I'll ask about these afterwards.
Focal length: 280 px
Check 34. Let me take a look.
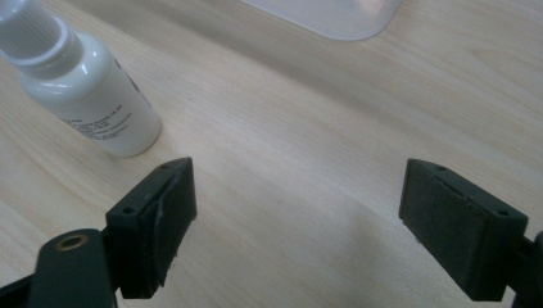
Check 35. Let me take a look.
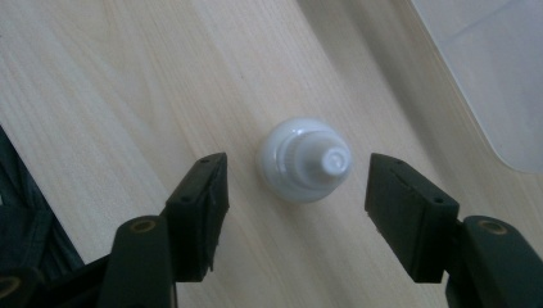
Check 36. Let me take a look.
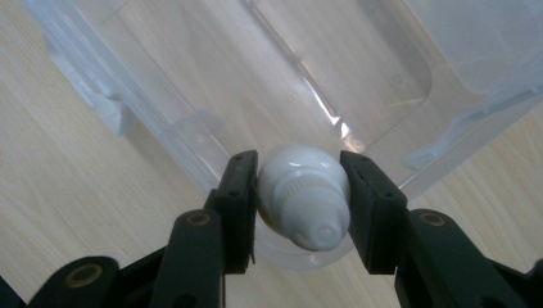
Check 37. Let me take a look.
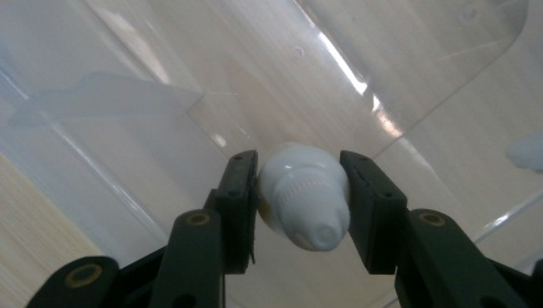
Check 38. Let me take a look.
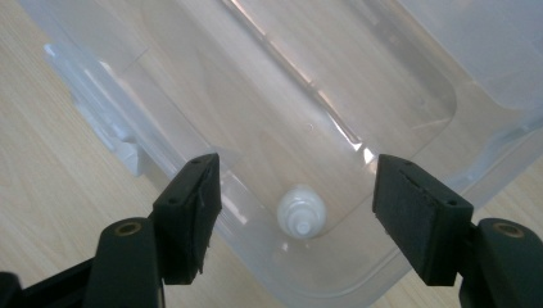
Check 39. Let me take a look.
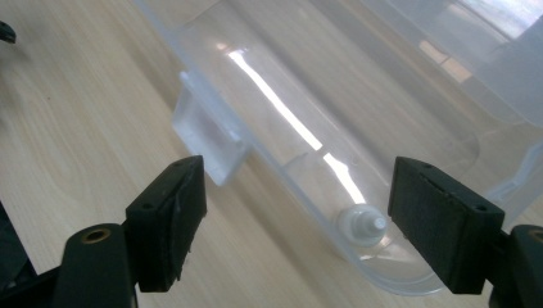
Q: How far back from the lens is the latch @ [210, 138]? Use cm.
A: approximately 20.8 cm
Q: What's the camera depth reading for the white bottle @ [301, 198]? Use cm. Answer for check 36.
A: approximately 7.5 cm
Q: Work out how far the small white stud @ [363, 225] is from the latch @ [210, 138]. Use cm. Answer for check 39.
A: approximately 15.3 cm
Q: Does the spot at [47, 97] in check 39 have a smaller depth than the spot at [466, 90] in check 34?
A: no
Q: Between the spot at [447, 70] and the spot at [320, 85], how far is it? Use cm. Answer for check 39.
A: approximately 13.2 cm
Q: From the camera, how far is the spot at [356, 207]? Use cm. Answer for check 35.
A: approximately 14.9 cm
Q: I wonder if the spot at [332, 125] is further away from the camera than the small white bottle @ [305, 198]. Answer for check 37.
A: yes
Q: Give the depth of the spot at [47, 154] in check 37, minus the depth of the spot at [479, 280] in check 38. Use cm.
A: 10.9 cm
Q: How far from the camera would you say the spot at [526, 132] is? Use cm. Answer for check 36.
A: approximately 24.1 cm
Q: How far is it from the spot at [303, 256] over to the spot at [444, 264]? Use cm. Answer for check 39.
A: approximately 17.8 cm
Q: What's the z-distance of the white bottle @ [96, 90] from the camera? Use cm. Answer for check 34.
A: approximately 9.7 cm
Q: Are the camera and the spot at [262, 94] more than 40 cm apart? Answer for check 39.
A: no
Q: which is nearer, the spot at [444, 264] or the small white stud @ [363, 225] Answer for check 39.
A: the spot at [444, 264]
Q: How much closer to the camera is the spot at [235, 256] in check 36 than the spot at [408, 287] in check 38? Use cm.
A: 14.3 cm
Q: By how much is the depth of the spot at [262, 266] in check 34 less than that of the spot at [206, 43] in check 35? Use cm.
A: 2.8 cm
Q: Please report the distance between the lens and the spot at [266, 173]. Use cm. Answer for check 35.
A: approximately 13.6 cm
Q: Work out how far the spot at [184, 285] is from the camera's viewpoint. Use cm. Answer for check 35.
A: approximately 13.9 cm
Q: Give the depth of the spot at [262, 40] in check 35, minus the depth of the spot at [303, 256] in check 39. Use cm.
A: -9.7 cm
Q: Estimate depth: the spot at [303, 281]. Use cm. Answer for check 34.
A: approximately 11.2 cm
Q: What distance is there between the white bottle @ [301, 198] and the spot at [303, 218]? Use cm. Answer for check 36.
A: approximately 0.6 cm
